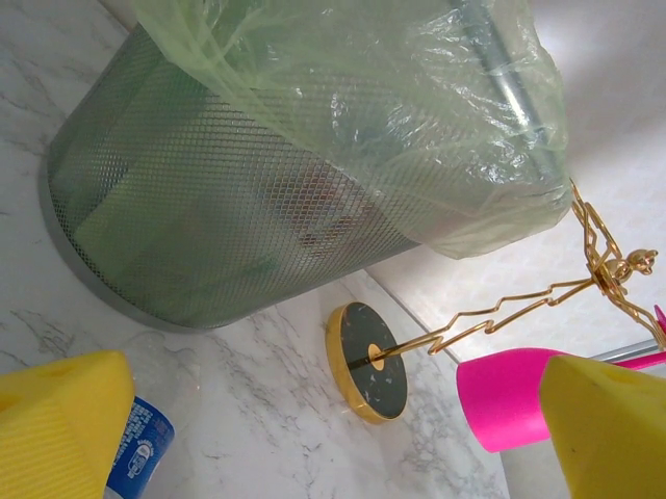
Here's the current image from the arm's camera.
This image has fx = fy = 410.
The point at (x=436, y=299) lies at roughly 72 cm from the camera.
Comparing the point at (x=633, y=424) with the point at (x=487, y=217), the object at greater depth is the point at (x=487, y=217).
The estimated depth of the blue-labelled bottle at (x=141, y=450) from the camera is 20 cm.
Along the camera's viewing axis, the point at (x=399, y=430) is 53 cm out.
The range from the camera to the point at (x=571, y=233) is 60 cm.
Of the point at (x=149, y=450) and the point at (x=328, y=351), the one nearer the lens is the point at (x=149, y=450).
